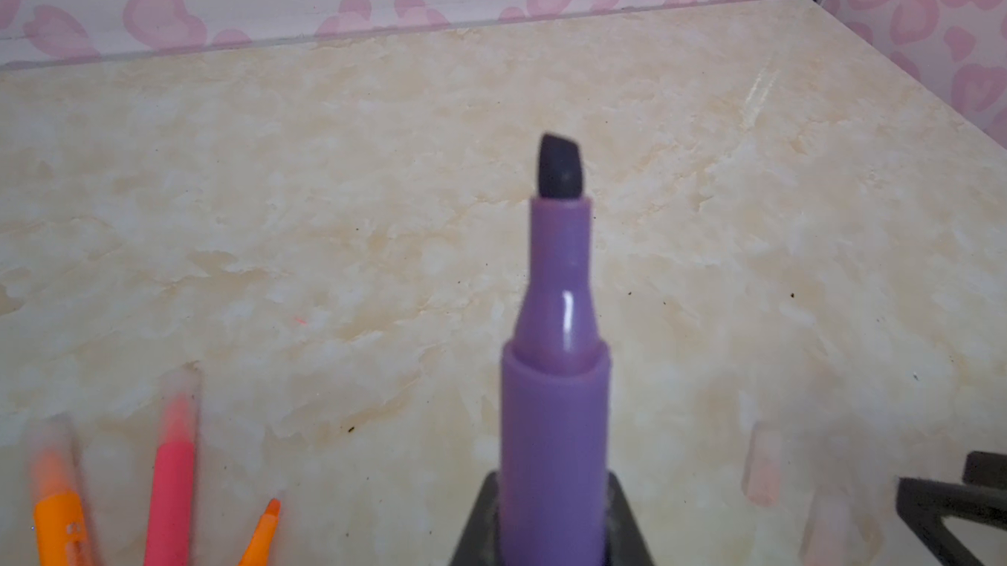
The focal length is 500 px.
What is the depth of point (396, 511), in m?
0.243
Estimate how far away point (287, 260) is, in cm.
32.2
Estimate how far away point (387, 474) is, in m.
0.253
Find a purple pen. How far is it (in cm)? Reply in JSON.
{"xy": [554, 353], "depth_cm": 6.1}
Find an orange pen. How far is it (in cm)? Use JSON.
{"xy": [256, 558], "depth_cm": 21.6}
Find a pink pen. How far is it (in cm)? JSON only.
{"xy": [172, 492], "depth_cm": 22.5}
